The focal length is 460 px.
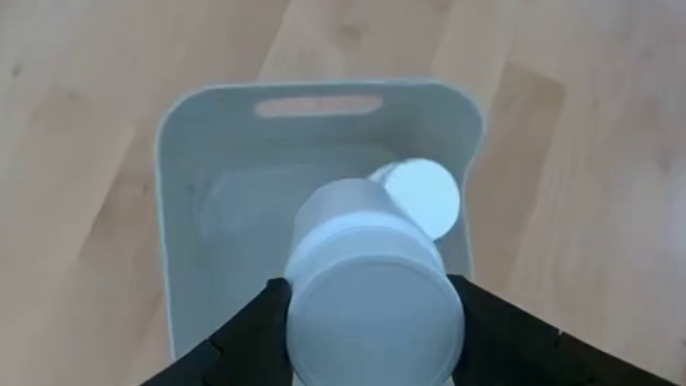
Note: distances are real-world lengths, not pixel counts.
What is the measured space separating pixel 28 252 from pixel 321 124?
15.8cm

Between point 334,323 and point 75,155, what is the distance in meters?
0.20

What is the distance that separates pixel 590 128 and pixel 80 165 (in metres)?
0.31

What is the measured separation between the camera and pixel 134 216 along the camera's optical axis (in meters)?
0.23

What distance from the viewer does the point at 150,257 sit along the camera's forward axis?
228mm

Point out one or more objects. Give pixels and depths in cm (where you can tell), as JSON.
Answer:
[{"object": "bottle", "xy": [419, 195], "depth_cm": 19.3}, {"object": "basket", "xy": [188, 182]}]

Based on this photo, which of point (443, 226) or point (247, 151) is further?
point (247, 151)

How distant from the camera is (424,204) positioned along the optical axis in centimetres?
19.3

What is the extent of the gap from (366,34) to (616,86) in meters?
0.18

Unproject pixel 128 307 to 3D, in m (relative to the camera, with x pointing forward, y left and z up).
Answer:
(0.222, 0.108, -0.058)

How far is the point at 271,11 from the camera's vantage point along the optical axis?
26.4cm

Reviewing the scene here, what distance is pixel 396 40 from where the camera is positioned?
28.3cm

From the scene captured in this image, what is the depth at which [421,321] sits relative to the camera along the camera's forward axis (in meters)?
0.09

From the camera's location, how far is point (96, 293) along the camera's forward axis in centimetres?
21.9

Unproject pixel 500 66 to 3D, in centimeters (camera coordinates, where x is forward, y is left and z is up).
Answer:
(29.9, -10.0, 8.0)

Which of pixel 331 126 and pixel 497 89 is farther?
pixel 497 89

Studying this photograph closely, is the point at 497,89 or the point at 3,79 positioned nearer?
the point at 3,79

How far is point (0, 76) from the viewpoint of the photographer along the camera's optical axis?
0.22 meters
